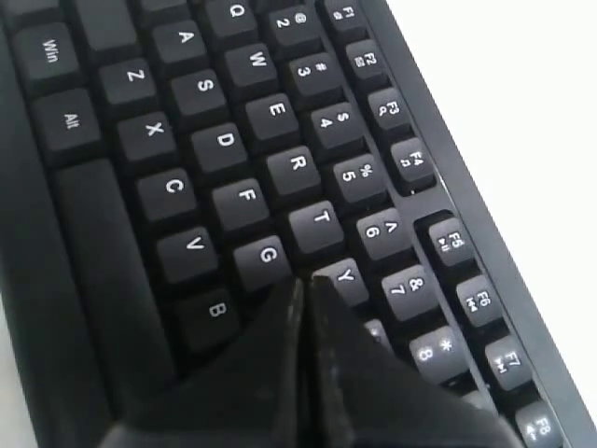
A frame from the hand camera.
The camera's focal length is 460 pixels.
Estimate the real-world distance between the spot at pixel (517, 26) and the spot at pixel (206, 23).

About 13.3 cm apart.

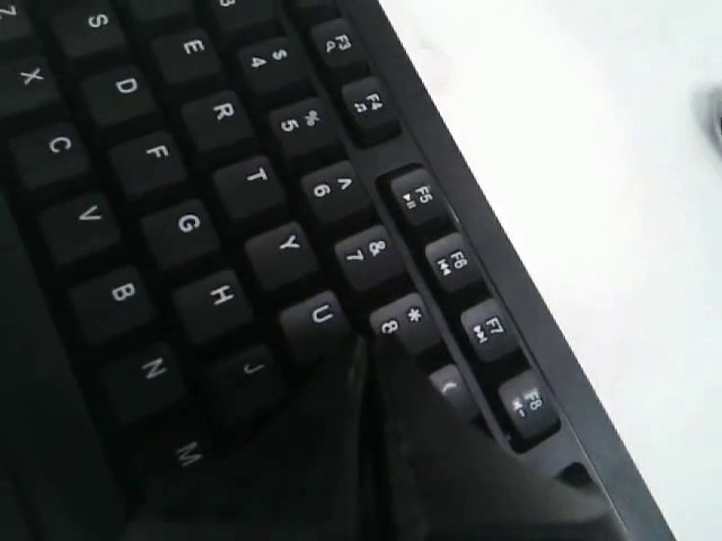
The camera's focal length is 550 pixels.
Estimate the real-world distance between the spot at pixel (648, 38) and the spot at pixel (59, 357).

About 21.1 cm apart.

